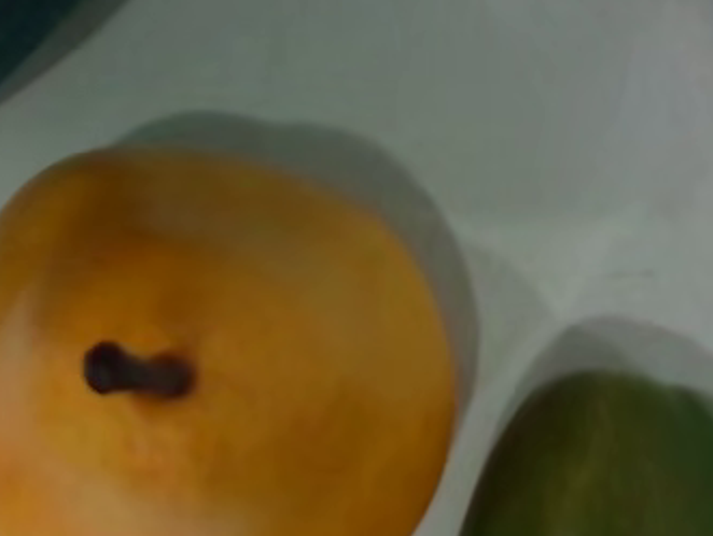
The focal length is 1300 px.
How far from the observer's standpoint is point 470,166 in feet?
0.76

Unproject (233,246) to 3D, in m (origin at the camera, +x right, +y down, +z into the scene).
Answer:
(-0.016, -0.003, 0.169)

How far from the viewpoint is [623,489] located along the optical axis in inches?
7.07

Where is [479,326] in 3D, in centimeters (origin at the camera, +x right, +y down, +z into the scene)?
(2.1, 1.0, 23.0)

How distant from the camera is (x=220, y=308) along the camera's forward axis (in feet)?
0.53

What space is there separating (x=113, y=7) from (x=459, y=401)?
0.316 ft

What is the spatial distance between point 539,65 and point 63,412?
0.377 ft

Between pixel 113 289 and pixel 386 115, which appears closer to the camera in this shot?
pixel 113 289

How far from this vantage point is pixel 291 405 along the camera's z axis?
162 mm

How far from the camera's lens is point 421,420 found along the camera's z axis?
7.45 inches

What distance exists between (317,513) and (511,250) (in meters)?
0.08

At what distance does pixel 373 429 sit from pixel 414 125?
74 mm

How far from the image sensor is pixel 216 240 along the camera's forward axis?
6.67 inches

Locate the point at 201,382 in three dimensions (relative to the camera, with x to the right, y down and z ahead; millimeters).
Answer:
(-18, 14, 155)

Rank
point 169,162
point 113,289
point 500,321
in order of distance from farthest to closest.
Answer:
1. point 500,321
2. point 169,162
3. point 113,289

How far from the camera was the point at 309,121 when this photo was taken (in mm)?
236

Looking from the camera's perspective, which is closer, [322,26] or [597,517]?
[597,517]

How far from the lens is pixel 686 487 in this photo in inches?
7.17

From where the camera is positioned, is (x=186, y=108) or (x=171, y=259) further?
(x=186, y=108)

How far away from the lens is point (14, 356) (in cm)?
16.5

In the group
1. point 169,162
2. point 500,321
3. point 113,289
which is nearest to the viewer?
point 113,289

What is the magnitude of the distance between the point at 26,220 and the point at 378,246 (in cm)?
5.2

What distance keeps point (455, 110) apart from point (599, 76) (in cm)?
2.5
